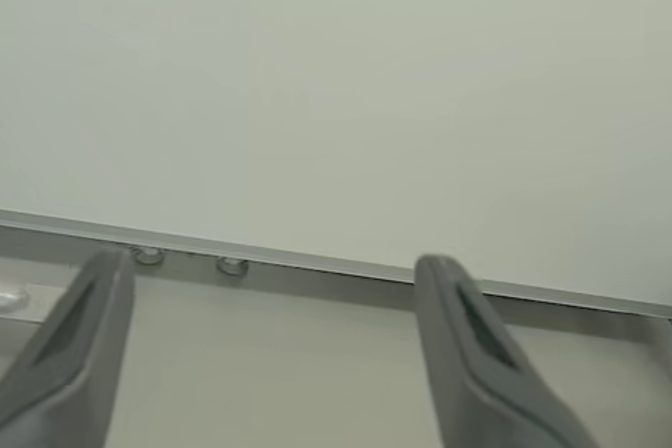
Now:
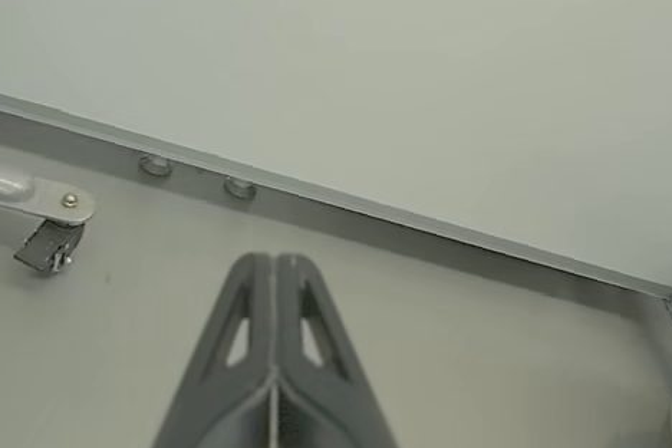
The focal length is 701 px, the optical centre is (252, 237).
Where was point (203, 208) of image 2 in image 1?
[197, 291]
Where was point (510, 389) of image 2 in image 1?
hidden
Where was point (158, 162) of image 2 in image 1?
[149, 252]
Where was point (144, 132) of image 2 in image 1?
[129, 226]
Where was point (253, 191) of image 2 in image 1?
[245, 267]
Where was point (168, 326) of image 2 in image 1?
[174, 414]
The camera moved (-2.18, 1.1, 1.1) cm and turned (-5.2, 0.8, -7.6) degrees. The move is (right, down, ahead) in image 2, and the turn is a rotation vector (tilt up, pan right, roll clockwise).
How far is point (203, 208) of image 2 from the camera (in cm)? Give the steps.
In image 1: (197, 291)
Lens distortion: small
With the camera's turn undone = (197, 291) rotated by (5.2, -0.8, 7.6) degrees = (185, 219)
Parallax in x = 185 - 203 = -18 px
Pixels from centre = 185 - 252 = -67 px
Depth = (focal length * move right - pixels from centre * move ahead) / parallax = (701 * (-2.18) - (-67) * 1.1) / (-18) = (-1528.18 - (-73.7)) / (-18) = -1454.48 / (-18) = 80.8 cm
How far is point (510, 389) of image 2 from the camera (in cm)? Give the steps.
In image 1: hidden, so can't triangulate
Estimated depth: about 74.9 cm
